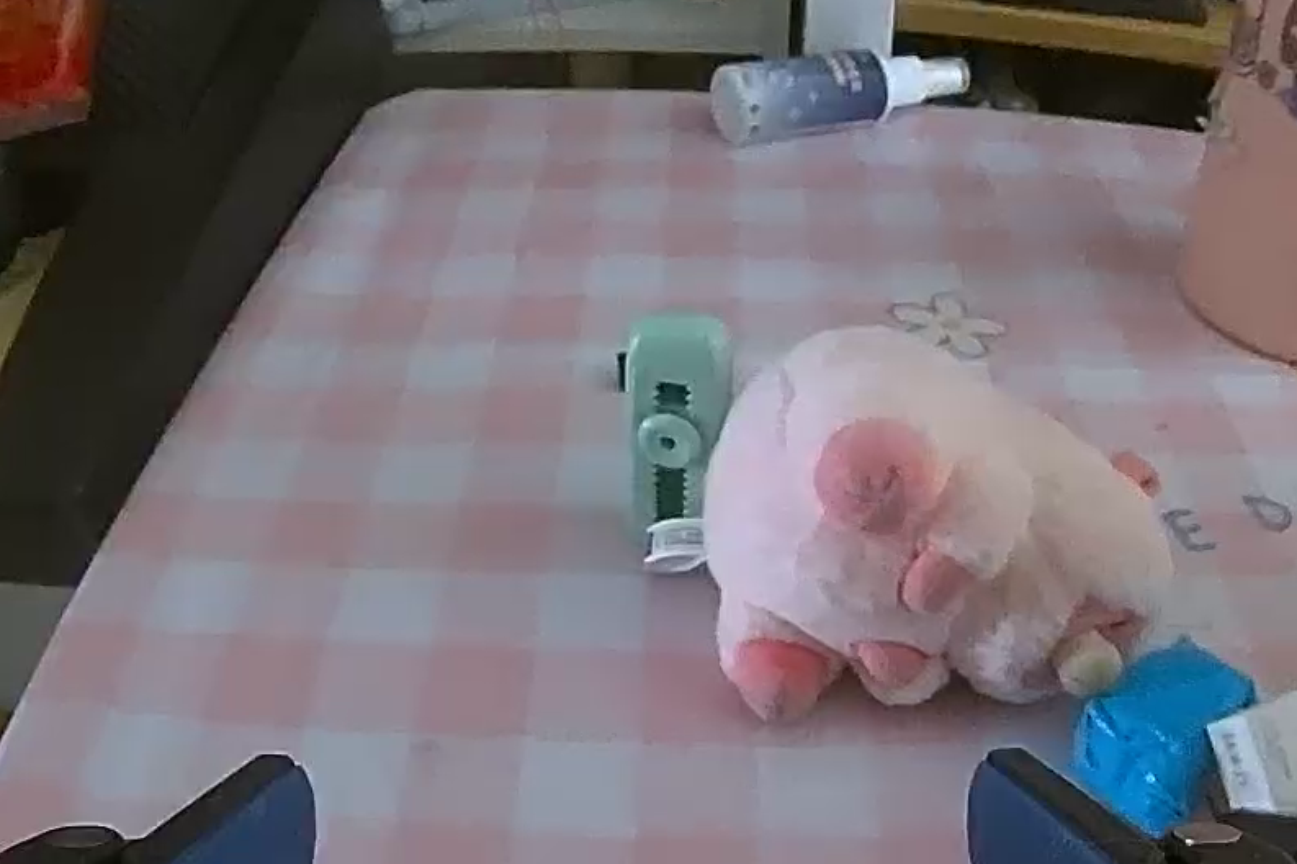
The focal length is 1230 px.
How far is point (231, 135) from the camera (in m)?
0.427
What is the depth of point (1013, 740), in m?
0.273
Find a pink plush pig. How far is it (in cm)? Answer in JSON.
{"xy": [908, 524], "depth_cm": 23.3}
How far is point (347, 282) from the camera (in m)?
0.424
